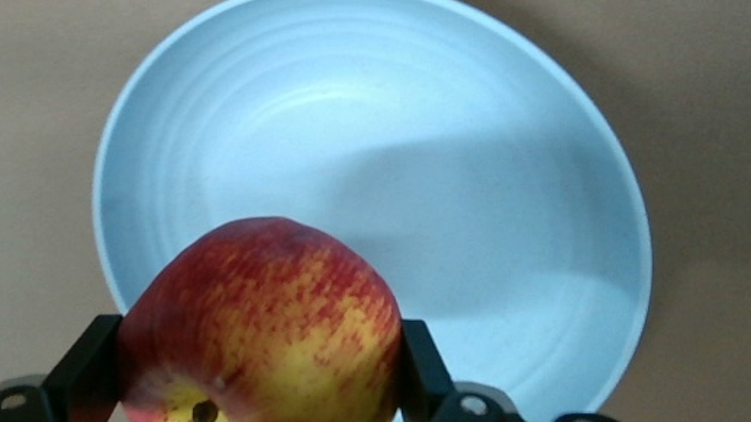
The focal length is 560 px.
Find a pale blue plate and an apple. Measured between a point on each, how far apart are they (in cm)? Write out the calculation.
Pale blue plate: at (370, 110), depth: about 20.0 cm
Apple: at (260, 342), depth: about 11.7 cm
Difference across the image: about 6.4 cm
Depth difference = 20.0 - 11.7 = 8.3 cm
Distance = sqrt(difference across the image^2 + depth difference^2) = sqrt(6.4^2 + 8.3^2) = 10.5 cm
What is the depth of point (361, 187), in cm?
21.1
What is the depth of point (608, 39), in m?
0.176
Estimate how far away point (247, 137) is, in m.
0.220
